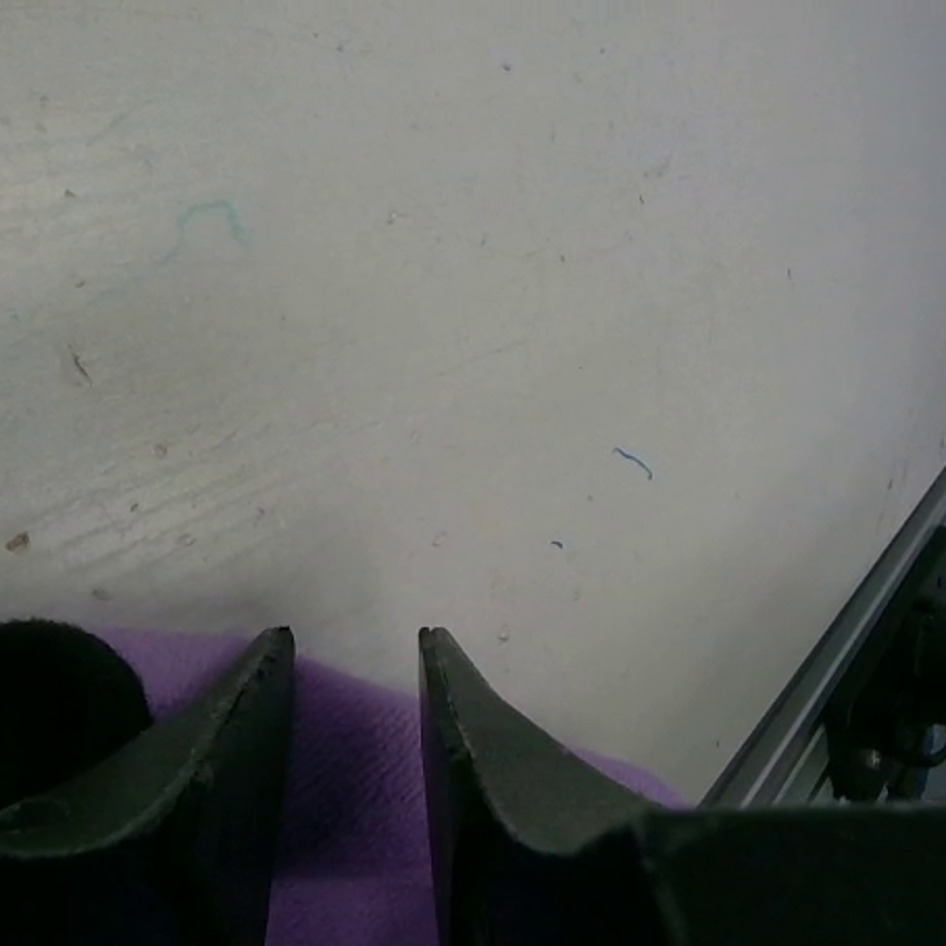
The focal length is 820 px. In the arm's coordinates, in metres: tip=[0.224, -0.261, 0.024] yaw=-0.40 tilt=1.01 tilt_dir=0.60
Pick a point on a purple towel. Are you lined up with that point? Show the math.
Purple towel: at (353, 932)
Going straight down, the gripper lands at: (295, 625)
Gap right in the image ≈ 0.008 m
Gap up in the image ≈ -0.063 m
Image right, in the arm's axes = (cos(yaw), sin(yaw)) = (cos(-0.40), sin(-0.40)) = (0.921, -0.389)
Image up, in the arm's axes = (-sin(yaw), cos(yaw)) = (0.389, 0.921)
Move = gap right × image right + gap up × image up = 0.008 × (0.921, -0.389) + (-0.063) × (0.389, 0.921) = (-0.017, -0.061) m
Goal = tip + move = (0.224, -0.261) + (-0.017, -0.061) = (0.207, -0.322) m
Length of the move = √((-0.017)² + (-0.061)²) = 0.063 m
Lined up (within 0.02 m)? 0.063 ≥ 0.02, so no
